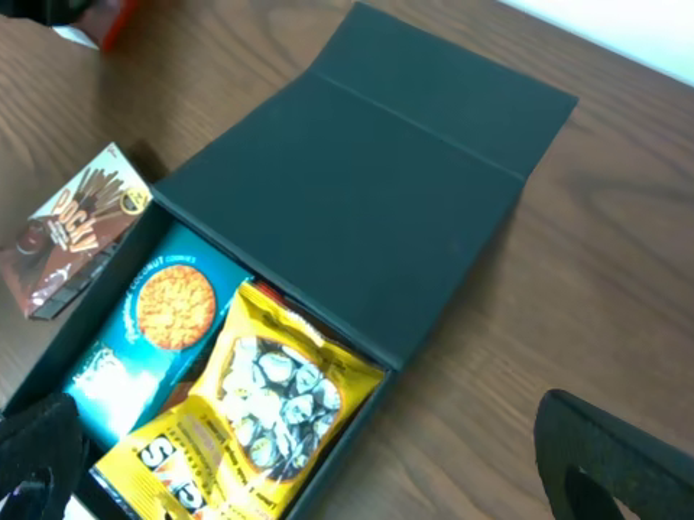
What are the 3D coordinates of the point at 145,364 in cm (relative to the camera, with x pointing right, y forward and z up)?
(-14.2, 31.8, -7.4)

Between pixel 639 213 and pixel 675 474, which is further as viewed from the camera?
pixel 639 213

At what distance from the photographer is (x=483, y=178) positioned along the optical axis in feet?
1.161

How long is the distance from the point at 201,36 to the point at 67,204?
0.198 meters

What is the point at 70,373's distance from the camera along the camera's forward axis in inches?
12.77

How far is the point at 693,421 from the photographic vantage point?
31.6cm

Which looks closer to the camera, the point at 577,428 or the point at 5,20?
the point at 577,428

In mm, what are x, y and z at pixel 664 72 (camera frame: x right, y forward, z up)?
(235, 371, 140)

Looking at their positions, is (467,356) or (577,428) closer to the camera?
(577,428)

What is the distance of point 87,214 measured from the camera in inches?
14.57

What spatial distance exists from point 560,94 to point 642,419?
0.236 m

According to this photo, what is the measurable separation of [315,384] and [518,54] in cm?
30.1

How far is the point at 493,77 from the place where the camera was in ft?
1.249

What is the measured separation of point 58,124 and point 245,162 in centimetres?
23.6

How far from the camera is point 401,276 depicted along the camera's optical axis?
296mm

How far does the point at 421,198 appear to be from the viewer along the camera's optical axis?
335 millimetres

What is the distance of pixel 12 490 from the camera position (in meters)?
0.071

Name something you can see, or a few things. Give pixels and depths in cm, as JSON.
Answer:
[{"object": "dark teal square cardboard container", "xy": [378, 202], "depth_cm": 32.7}]
